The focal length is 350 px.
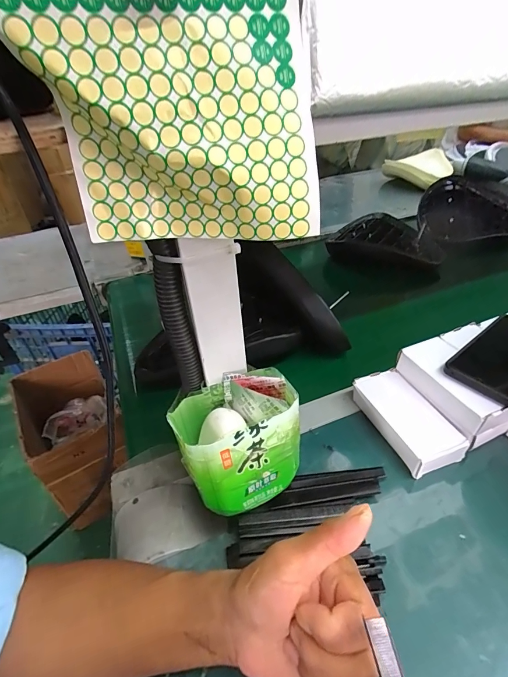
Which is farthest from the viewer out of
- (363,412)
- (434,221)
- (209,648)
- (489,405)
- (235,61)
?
(434,221)

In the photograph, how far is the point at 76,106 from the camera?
0.575 ft

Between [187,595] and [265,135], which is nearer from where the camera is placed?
[265,135]

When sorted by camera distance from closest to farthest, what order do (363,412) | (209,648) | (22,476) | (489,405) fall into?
(209,648), (489,405), (363,412), (22,476)

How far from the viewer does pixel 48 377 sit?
121.5 centimetres

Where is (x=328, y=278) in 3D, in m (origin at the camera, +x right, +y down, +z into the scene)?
(0.189, -0.153, 0.876)

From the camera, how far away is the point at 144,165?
0.643 feet

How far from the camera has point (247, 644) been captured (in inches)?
7.98

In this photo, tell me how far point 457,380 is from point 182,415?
30.4cm

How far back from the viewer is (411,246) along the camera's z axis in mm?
786

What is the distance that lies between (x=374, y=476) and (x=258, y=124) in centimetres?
34.1

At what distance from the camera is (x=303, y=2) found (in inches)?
7.83

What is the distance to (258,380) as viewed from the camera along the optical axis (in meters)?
0.31

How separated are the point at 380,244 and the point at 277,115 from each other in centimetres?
67.1

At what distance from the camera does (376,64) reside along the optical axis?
0.31 metres

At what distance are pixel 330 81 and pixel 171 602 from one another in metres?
0.38

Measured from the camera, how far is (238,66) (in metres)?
0.18

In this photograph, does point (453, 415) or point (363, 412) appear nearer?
point (453, 415)

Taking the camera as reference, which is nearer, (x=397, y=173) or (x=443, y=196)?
(x=443, y=196)

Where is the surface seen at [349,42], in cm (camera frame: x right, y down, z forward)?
(7.2, -22.4, 26.1)

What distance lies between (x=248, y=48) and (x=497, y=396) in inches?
14.96

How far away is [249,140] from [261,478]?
0.832 feet

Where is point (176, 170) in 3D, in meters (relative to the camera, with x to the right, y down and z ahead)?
(-0.043, -0.093, 0.192)
